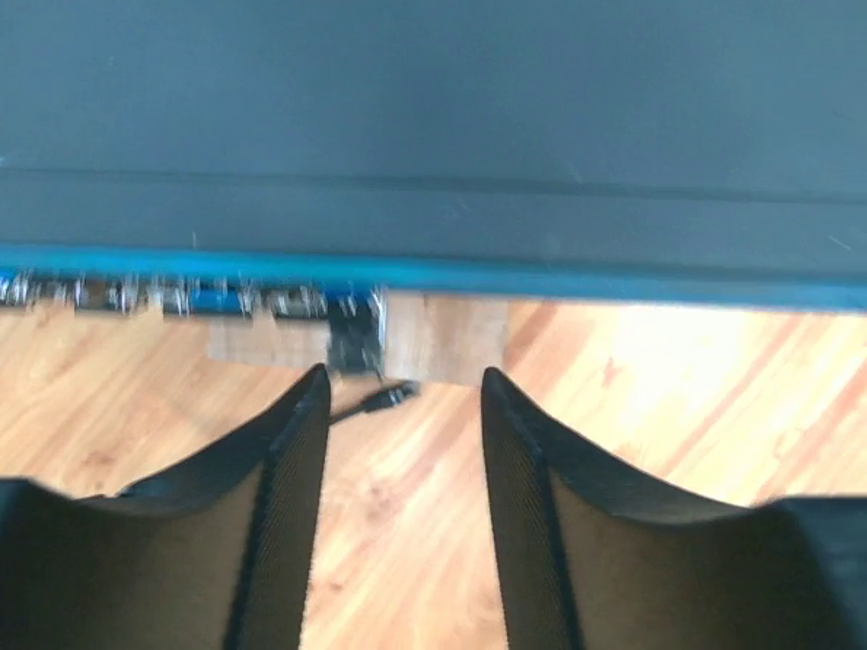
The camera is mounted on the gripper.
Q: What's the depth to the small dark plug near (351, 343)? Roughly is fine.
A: 13 centimeters
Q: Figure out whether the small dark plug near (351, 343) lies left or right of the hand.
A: left
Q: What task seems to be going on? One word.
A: Plugging
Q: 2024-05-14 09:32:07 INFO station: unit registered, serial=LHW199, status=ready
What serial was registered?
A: LHW199
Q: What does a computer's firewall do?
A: Filters network traffic
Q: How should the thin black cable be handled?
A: Grip its end gently
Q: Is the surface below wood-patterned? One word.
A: Yes
